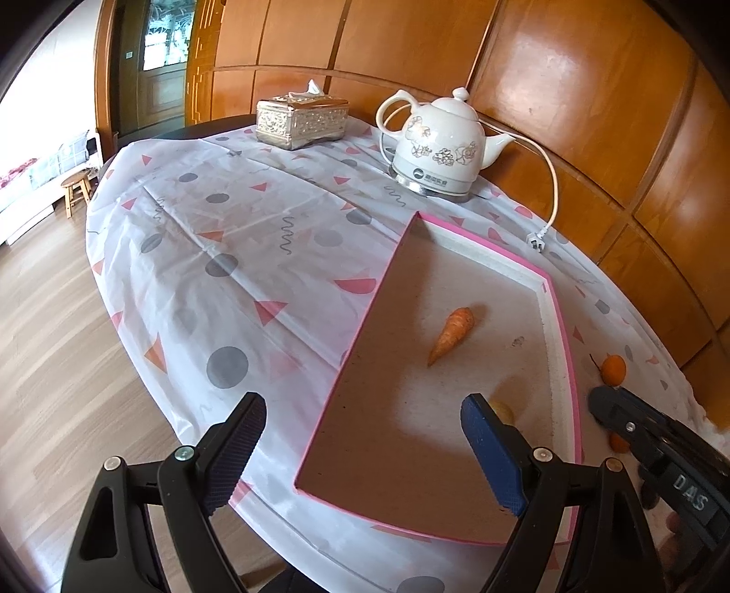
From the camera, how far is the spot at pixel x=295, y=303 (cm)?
21.8 cm
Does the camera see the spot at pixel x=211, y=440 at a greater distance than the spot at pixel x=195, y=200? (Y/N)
N
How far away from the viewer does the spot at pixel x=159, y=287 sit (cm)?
19.9 cm
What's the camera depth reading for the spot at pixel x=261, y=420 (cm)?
10.2 cm
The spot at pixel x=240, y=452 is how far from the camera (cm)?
8.1 cm
